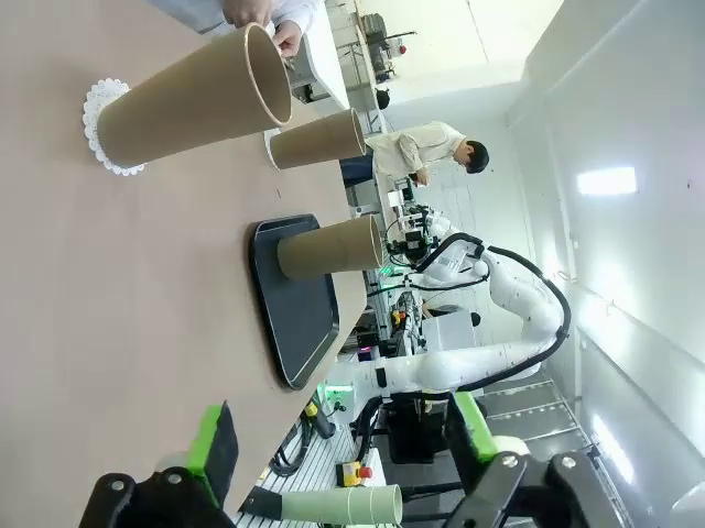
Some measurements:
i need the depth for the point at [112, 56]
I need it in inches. Approximately 11.6 inches
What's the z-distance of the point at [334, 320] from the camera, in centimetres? Approximately 89.3 centimetres
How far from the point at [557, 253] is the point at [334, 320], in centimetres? Approximately 372.2 centimetres
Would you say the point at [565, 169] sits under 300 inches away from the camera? Yes
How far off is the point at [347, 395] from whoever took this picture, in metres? Approximately 1.079 metres
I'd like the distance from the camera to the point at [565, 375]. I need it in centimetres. Approximately 388.2 centimetres
